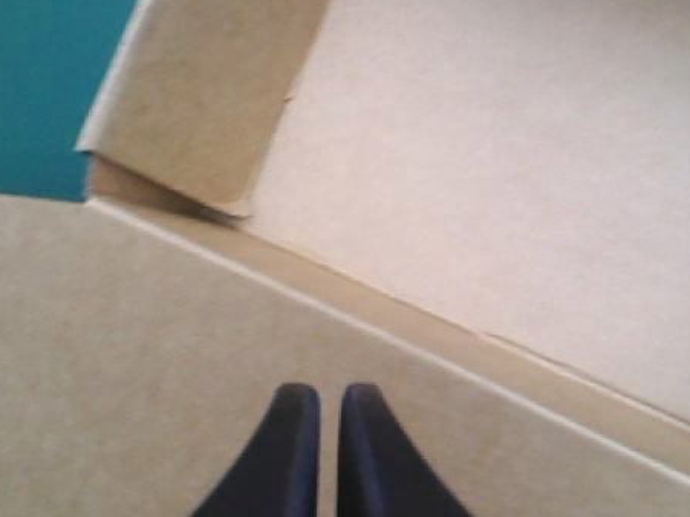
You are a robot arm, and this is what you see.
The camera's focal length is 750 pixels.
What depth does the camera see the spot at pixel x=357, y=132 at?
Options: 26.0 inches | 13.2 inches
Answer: 13.2 inches
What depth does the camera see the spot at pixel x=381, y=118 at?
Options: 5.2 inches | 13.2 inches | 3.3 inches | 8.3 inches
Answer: 13.2 inches
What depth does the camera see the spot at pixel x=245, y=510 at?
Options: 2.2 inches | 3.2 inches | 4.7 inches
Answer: 3.2 inches
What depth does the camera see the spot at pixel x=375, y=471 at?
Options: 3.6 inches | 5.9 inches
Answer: 3.6 inches
